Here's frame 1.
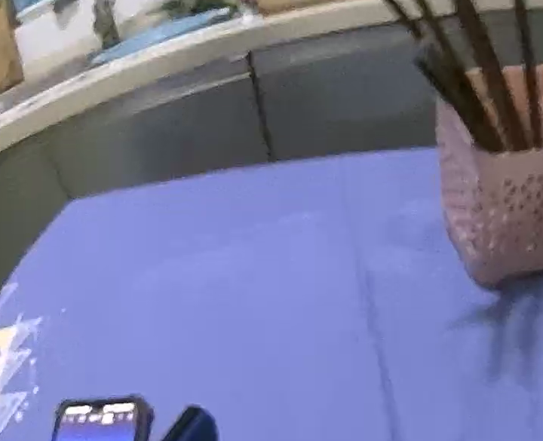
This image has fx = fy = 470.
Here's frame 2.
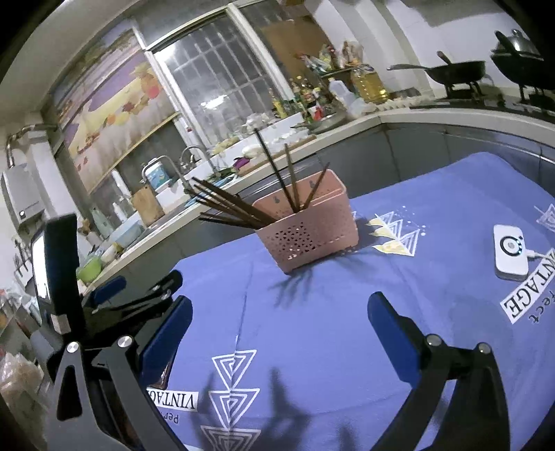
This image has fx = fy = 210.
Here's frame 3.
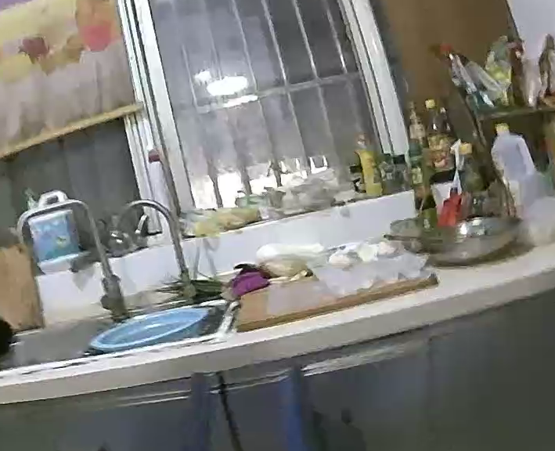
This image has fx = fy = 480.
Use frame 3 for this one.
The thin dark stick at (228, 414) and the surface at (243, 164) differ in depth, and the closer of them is the thin dark stick at (228, 414).
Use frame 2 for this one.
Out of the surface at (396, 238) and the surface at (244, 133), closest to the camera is the surface at (396, 238).
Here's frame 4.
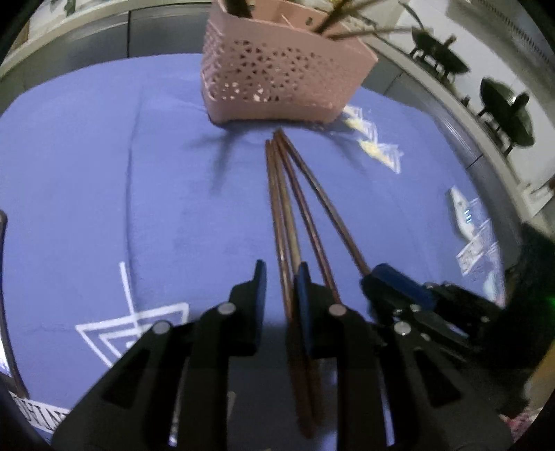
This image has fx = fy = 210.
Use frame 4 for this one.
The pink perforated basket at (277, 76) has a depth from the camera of 15 cm.
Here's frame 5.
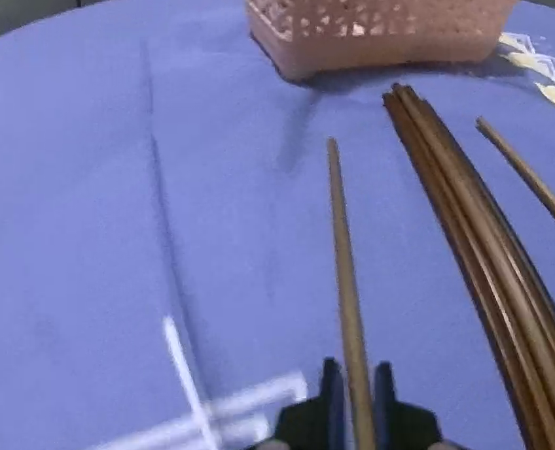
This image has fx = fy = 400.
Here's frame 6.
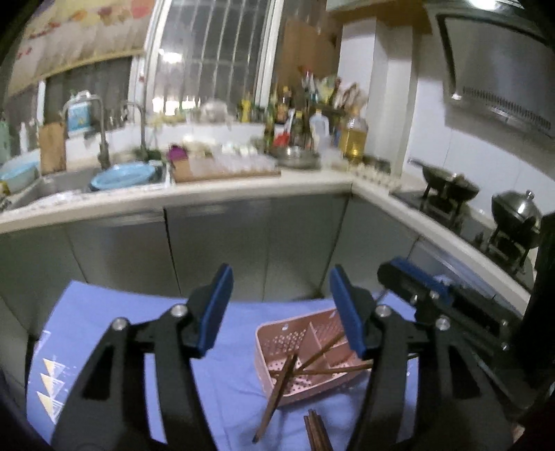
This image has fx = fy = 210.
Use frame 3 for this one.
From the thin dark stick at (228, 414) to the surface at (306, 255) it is 50 cm.
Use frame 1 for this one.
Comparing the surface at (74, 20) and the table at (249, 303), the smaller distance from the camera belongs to the table at (249, 303).
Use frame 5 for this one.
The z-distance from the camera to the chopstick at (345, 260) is 14 cm.
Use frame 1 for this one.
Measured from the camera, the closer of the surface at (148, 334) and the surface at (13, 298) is the surface at (148, 334).
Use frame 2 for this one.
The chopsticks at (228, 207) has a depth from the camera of 31 cm.
